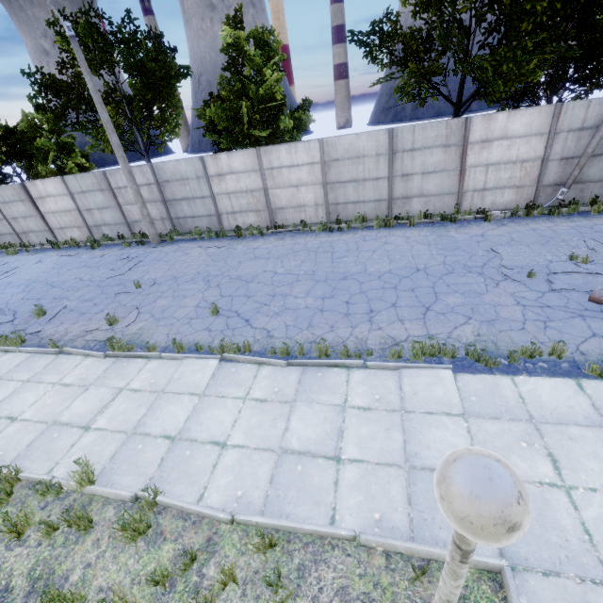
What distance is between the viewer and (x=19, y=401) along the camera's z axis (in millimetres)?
6977

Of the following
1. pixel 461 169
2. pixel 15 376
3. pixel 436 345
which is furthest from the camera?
pixel 461 169

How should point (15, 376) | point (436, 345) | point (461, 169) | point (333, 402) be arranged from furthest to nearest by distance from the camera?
point (461, 169) → point (15, 376) → point (436, 345) → point (333, 402)

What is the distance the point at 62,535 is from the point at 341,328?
6.15m

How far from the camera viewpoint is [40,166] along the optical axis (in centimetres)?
2150

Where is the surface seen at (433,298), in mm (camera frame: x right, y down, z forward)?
(3578, -89, 8148)

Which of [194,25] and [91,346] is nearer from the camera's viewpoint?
[91,346]

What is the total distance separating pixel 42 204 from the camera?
58.7ft

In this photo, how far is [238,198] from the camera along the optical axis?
15180mm

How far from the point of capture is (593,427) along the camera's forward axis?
4617 mm

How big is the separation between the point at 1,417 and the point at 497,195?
57.7 ft

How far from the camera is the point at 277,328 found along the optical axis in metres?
8.00

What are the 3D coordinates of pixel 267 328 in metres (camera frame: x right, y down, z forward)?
(-0.92, 0.72, 8.06)

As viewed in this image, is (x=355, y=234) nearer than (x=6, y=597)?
No

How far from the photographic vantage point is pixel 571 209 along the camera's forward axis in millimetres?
11641

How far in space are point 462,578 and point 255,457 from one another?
4009mm

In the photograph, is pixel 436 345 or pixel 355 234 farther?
pixel 355 234

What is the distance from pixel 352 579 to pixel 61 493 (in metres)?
4.72

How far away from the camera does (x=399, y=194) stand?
44.5 ft

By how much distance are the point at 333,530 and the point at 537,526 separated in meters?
2.50

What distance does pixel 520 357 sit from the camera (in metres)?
5.98

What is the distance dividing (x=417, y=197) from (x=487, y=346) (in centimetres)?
912

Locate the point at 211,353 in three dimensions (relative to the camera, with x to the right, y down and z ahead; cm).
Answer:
(-222, 129, 744)
